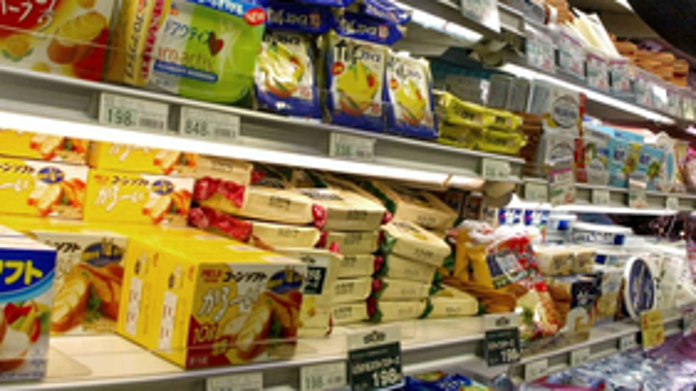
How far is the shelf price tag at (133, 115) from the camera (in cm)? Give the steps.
Edges: (97, 107), (170, 120)
Real size ≈ 10.8 cm
Size in pixels = √((170 - 97)² + (120 - 107)²) = 74 px
Focal length ≈ 1010 px
Depth = focal length × real size / size in pixels = 1010 × 10.8 / 74 = 147.4 cm
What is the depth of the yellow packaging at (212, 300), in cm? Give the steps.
Edges: (121, 300), (303, 300)
Real size ≈ 29.9 cm
Size in pixels = 303 - 121 = 182 px
Depth = focal length × real size / size in pixels = 1010 × 29.9 / 182 = 165.9 cm
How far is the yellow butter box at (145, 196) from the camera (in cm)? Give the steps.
Edges: (84, 195), (190, 204)
Real size ≈ 21.7 cm
Size in pixels = √((190 - 84)² + (204 - 195)²) = 106 px
Depth = focal length × real size / size in pixels = 1010 × 21.7 / 106 = 206.8 cm
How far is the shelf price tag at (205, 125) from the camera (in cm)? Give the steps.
Edges: (178, 120), (240, 128)
Real size ≈ 10.0 cm
Size in pixels = √((240 - 178)² + (128 - 120)²) = 63 px
Depth = focal length × real size / size in pixels = 1010 × 10.0 / 63 = 160.3 cm
